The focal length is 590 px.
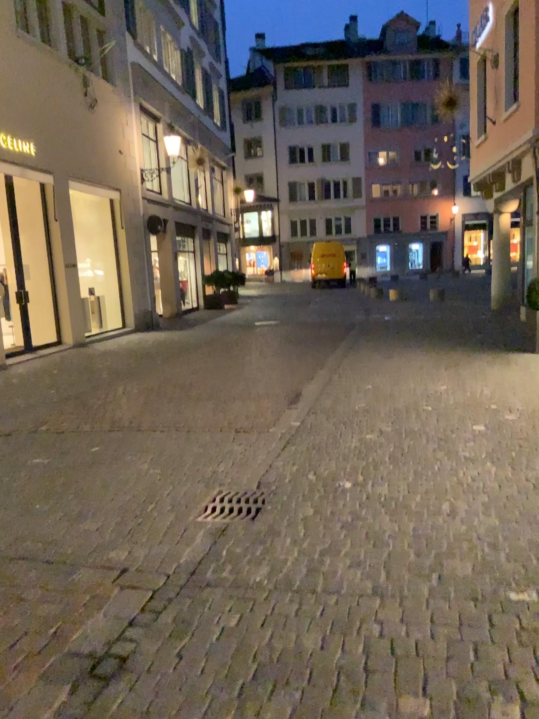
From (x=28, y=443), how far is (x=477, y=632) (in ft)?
13.0

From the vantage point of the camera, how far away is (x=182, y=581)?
2705 millimetres

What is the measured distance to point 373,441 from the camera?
4.62 meters

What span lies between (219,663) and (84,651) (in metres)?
0.53

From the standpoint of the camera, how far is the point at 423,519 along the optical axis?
3146 millimetres

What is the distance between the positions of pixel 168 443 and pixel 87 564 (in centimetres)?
199

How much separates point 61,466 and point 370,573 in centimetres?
265

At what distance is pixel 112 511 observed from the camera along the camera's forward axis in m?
3.55

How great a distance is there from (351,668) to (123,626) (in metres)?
0.93

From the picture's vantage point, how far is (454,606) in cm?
233

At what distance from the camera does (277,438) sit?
491cm

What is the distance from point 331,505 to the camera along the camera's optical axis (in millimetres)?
3449

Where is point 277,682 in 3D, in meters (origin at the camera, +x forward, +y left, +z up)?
(1.98, -0.03, -1.10)

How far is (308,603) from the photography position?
244 centimetres

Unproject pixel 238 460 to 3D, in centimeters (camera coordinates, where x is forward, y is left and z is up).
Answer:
(442, 22, -81)

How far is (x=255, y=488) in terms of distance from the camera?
12.5ft

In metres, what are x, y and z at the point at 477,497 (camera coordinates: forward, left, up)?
(3.39, -1.19, -0.83)
